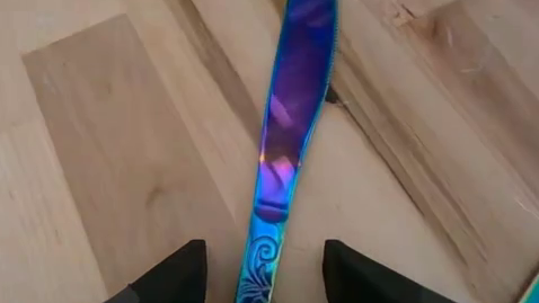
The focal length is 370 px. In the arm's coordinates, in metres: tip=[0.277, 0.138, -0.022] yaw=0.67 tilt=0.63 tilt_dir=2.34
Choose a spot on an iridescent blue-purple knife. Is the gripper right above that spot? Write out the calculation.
Iridescent blue-purple knife: pixel (292, 95)
Spot straight below the gripper: (267, 258)
Error right in the picture ≈ 0.009 m
Error up in the picture ≈ 0.054 m
Picture right, in the arm's axes = (cos(yaw), sin(yaw)) = (cos(0.67), sin(0.67)) = (0.784, 0.621)
Picture up, in the arm's axes = (-sin(yaw), cos(yaw)) = (-0.621, 0.784)
Move = error right × picture right + error up × picture up = 0.009 × (0.784, 0.621) + 0.054 × (-0.621, 0.784) = (-0.026, 0.048) m
New position = tip + move = (0.277, 0.138) + (-0.026, 0.048) = (0.251, 0.186) m
Length of the move = √((-0.026)² + 0.048²) = 0.055 m
Lined up (within 0.02 m)? 0.055 ≥ 0.02, so no
